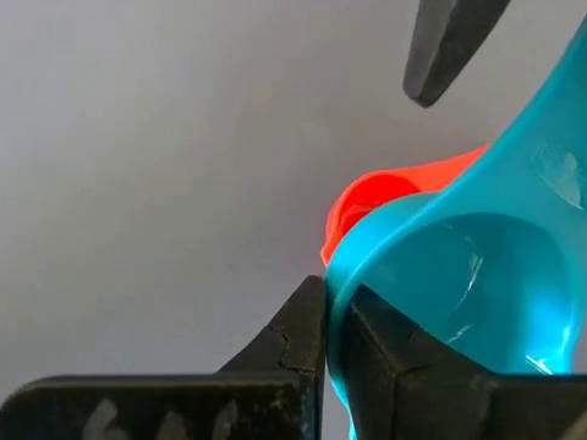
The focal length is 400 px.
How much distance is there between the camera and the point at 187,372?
203mm

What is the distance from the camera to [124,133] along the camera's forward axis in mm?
209

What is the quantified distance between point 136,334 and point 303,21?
0.194m

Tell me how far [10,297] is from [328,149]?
0.591 feet

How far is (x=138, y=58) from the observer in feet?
0.702

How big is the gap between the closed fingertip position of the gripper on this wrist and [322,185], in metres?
0.119

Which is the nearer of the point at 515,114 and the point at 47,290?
the point at 47,290

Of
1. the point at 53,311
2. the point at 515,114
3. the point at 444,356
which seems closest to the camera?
the point at 444,356

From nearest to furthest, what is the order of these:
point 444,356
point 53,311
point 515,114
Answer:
1. point 444,356
2. point 53,311
3. point 515,114

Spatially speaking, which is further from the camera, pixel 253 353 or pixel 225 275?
pixel 225 275

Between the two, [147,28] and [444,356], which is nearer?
[444,356]

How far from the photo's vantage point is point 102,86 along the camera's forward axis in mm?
210

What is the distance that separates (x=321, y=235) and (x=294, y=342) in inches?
6.01

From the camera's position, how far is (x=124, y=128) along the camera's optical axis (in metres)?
0.209

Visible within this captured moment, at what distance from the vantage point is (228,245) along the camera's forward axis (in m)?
0.211

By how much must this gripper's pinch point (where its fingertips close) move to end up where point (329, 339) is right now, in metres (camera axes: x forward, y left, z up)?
(-0.022, 0.002, -0.006)

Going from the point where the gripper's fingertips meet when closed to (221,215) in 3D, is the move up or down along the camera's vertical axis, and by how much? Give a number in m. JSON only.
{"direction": "up", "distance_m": 0.022}

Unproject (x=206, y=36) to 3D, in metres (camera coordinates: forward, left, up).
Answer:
(0.220, 0.049, 0.102)

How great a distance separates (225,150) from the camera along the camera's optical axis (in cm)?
21.5

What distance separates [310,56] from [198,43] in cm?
6.2

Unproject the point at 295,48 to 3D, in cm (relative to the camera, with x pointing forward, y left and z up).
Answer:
(22.6, -0.1, 9.8)

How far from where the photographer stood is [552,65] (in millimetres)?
247

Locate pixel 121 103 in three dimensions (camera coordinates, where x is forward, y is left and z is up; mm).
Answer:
(211, 92, 62)

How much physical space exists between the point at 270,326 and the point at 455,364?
3.2 cm

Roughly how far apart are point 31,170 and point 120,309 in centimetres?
8.4

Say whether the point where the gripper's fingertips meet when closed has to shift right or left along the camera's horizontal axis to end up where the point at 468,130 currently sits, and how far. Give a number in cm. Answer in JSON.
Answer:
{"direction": "right", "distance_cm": 9.4}

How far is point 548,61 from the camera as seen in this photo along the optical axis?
0.809 ft
